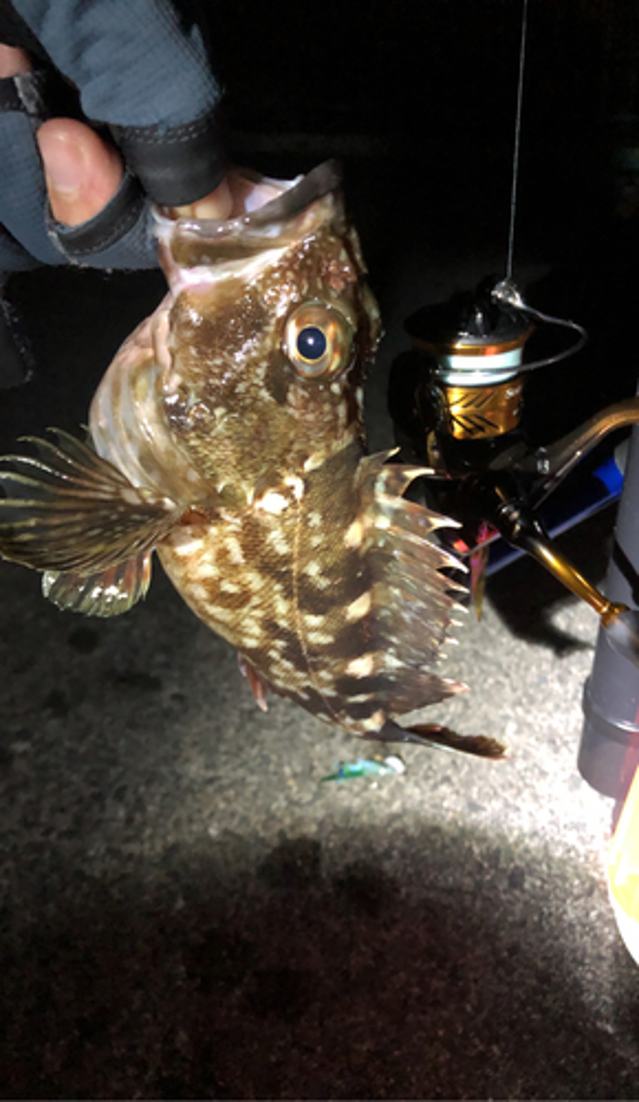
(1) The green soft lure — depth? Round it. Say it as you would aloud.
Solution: Forty-three centimetres.
